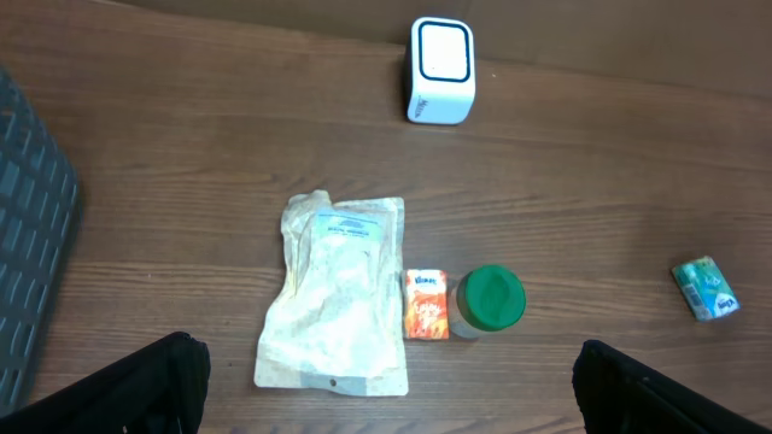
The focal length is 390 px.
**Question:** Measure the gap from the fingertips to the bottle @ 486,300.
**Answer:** Approximately 31.7 centimetres.

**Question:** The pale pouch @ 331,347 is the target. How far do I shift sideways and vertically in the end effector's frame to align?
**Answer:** 5.8 centimetres to the left and 22.5 centimetres down.

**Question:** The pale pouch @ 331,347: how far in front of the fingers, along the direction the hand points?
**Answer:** Approximately 23.2 centimetres.

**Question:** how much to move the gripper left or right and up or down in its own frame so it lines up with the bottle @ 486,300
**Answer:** 9.9 centimetres to the right and 17.4 centimetres down.

